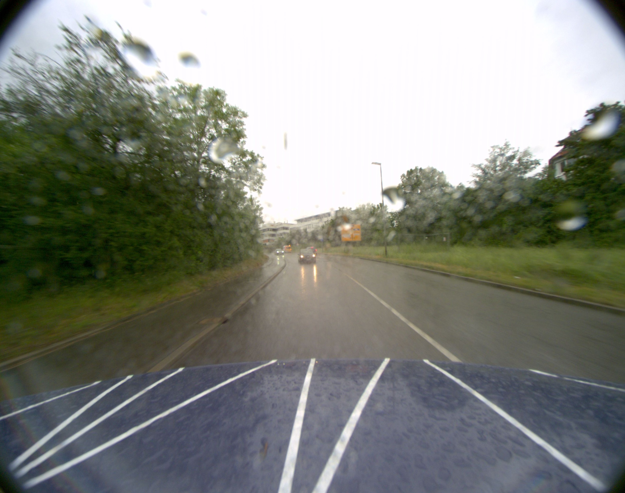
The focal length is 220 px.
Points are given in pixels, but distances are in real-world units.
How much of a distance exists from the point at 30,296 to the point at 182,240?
4546 mm

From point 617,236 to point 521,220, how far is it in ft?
27.8

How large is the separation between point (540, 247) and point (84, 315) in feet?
84.4

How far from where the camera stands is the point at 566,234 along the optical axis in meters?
16.4

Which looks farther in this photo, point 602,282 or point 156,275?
point 156,275

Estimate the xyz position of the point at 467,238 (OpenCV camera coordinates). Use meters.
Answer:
(18.16, -1.26, 25.88)

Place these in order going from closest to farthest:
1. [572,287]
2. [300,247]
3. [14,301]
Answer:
[572,287]
[14,301]
[300,247]

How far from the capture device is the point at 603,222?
14.3m

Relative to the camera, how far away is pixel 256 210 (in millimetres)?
24713

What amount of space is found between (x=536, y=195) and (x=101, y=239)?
30.1 meters

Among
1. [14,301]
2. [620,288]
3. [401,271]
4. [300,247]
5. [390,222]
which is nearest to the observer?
[620,288]

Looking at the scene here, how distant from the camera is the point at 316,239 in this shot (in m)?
75.1

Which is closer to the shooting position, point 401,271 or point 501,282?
point 501,282

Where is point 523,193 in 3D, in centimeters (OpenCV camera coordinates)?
(1899, -502, 1985)

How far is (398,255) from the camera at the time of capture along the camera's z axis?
16735 millimetres

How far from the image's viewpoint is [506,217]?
2120cm

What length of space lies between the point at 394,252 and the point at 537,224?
12880 mm

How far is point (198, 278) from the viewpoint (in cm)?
991

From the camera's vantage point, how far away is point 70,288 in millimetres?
7656

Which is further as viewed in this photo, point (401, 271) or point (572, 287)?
point (401, 271)

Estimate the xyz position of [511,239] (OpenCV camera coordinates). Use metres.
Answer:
(18.36, -0.87, 20.39)

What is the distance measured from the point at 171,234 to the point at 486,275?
1221 centimetres

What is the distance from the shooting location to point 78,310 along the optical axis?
18.5 ft
